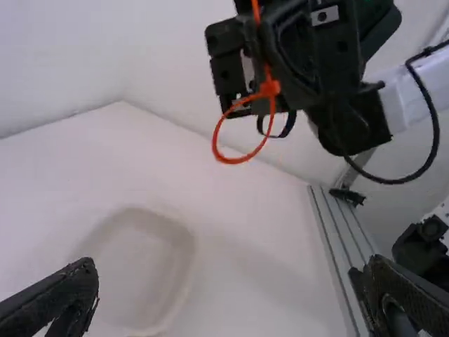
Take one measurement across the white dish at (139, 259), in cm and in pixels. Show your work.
Physical size ~ 14.6 cm
Edge pixels: (84, 240), (186, 296)
Size in the image = sqrt((186 - 84)**2 + (296 - 240)**2) = 116 px
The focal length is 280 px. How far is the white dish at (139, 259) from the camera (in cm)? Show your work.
Depth = focal length * physical size / size in the image = 280 * 14.6 / 116 = 35.2 cm
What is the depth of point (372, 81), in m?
0.28
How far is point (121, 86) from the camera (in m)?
0.87
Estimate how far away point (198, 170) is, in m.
0.69
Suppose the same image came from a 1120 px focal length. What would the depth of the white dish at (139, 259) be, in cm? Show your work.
Depth = focal length * physical size / size in the image = 1120 * 14.6 / 116 = 141.0 cm
